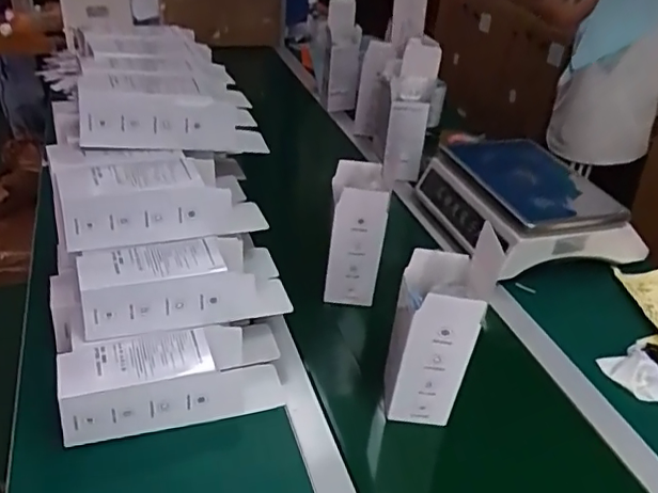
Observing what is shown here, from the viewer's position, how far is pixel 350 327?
882 mm

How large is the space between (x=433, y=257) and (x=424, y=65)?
57.6 cm

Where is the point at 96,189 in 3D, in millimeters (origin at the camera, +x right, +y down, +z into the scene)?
(-259, -64, 653)

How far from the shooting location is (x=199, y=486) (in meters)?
0.63

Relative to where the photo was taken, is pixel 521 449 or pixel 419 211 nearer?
pixel 521 449

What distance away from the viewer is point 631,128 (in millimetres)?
1285

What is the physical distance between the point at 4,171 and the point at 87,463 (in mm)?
1647

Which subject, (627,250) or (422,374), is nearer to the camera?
(422,374)

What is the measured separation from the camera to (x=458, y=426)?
689 mm

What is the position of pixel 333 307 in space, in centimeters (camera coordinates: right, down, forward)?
(0.7, 8.9, 86.9)

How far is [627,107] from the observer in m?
1.21

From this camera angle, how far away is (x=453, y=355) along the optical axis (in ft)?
2.10

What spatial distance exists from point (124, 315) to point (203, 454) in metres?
0.17

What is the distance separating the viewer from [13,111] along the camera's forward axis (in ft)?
7.07

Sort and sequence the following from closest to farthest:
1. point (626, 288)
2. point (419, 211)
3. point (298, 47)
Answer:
point (626, 288) < point (419, 211) < point (298, 47)

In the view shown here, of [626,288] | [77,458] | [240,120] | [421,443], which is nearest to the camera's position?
[77,458]

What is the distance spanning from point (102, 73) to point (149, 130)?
0.11 meters

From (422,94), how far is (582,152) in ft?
1.38

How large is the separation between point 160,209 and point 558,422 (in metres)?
0.50

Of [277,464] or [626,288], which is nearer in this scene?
[277,464]

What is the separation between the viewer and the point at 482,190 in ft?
3.23

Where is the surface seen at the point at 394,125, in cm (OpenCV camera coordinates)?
(11.6, -21.6, 106.6)

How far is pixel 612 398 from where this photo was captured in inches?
30.04
